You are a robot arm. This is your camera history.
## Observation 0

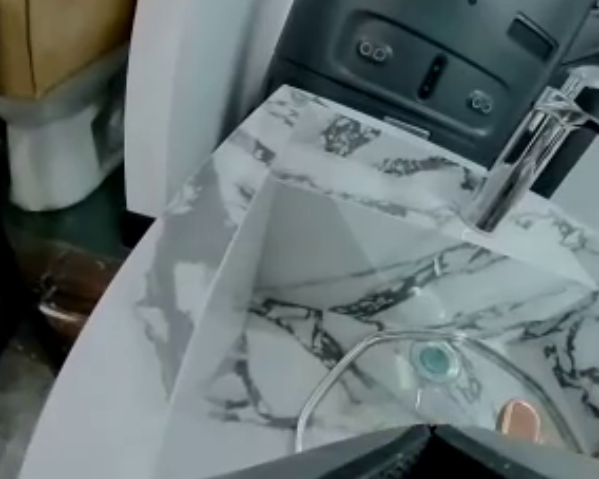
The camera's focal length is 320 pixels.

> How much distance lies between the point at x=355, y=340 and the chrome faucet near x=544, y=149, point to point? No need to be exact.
roughly 260 mm
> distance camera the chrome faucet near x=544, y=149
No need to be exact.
roughly 218 mm
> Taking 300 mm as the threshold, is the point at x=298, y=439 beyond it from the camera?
no
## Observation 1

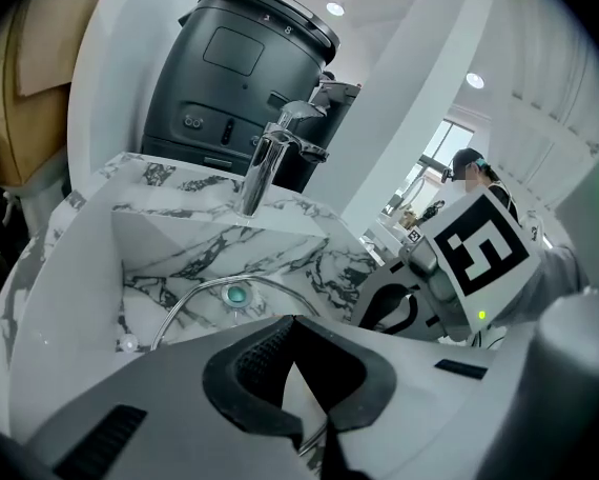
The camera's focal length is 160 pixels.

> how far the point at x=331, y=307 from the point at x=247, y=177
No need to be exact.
roughly 321 mm
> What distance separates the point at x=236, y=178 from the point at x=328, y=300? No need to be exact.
roughly 326 mm
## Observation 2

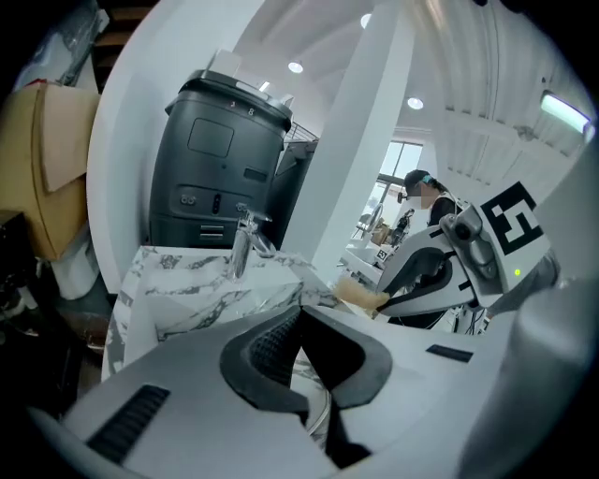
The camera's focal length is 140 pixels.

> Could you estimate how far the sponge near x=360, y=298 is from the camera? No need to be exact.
roughly 134 mm
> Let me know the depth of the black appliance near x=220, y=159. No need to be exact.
roughly 483 mm
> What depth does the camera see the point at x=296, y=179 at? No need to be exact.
roughly 937 mm
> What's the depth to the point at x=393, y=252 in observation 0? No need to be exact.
roughly 275 mm
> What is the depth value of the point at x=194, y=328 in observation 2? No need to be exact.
roughly 269 mm
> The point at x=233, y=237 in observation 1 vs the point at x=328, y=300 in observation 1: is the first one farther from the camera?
no
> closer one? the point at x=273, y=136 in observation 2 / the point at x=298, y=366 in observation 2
the point at x=298, y=366 in observation 2
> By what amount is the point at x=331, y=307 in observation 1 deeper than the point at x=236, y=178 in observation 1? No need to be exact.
roughly 89 mm
